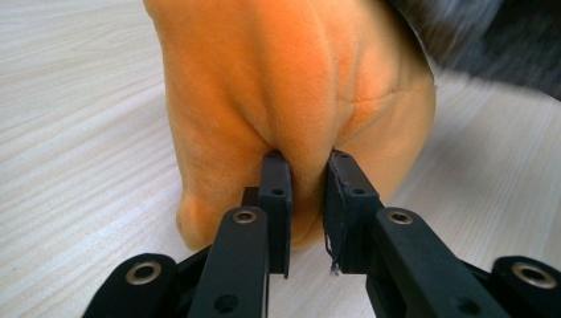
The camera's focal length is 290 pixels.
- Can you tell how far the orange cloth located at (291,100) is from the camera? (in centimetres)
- 8.6 centimetres
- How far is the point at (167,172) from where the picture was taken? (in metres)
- 0.166 metres
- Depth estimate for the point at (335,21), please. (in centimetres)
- 8.7 centimetres
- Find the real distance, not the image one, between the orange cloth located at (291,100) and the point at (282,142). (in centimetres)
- 1.5 centimetres
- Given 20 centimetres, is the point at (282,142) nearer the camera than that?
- yes
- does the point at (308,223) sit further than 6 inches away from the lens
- no
